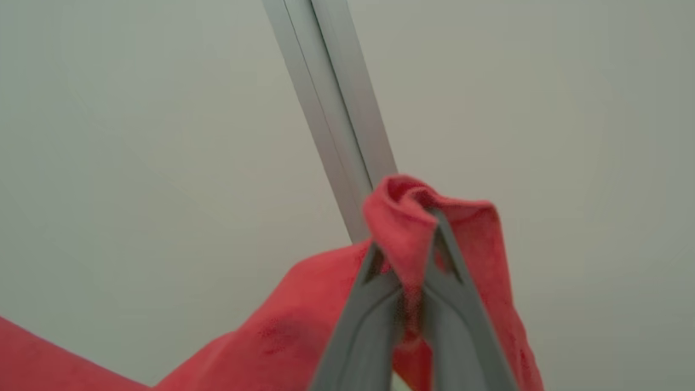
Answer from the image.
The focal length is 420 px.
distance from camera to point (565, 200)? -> around 34.7 centimetres
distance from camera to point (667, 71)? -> around 28.7 centimetres
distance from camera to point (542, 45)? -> around 31.1 centimetres
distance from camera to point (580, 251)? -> around 35.8 centimetres
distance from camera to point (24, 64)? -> around 48.0 centimetres
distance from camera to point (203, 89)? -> around 41.9 centimetres
